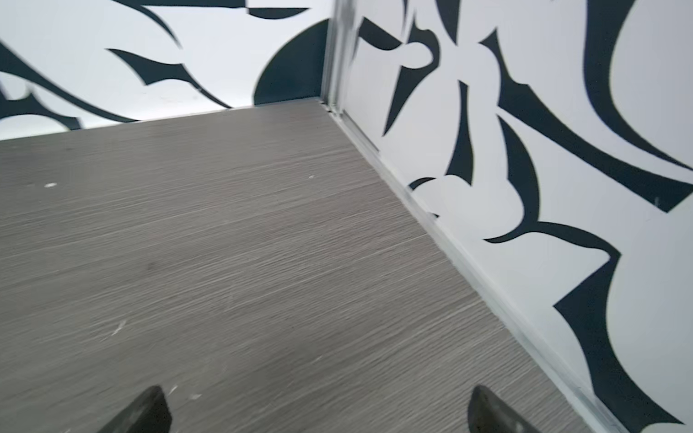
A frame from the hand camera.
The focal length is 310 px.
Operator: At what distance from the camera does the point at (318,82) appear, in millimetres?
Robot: Around 582 millimetres.
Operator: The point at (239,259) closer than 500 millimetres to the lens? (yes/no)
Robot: Yes.
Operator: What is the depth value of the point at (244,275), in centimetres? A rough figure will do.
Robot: Around 30 centimetres.
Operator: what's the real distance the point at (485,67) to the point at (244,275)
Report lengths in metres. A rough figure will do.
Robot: Around 0.33 metres.
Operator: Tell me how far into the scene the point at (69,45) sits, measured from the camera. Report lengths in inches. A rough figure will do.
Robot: Around 15 inches.
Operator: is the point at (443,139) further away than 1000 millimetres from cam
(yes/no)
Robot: No.
